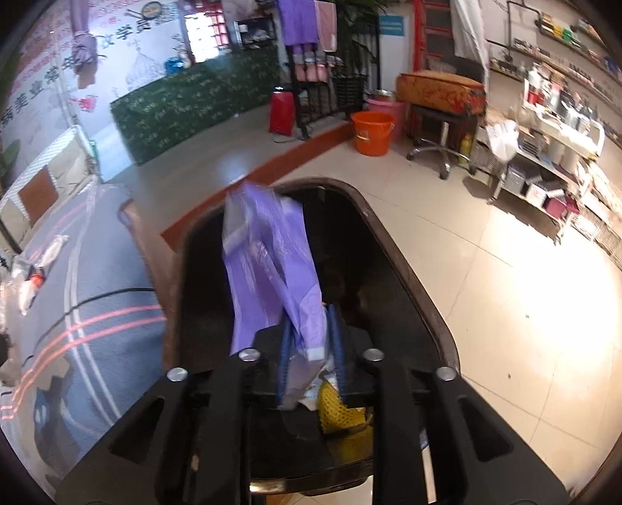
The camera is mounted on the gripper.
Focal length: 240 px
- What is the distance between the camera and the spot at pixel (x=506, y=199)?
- Close to 1077 mm.
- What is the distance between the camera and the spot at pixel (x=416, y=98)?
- Close to 1058 mm.
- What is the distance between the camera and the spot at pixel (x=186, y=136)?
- Close to 1880 mm.
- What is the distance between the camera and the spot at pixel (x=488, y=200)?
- Close to 1081 mm.
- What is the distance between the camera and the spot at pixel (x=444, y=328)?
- Close to 139 mm.
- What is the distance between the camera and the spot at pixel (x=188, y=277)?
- Close to 215 mm.
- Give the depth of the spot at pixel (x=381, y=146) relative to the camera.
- Estimated at 1410 mm.
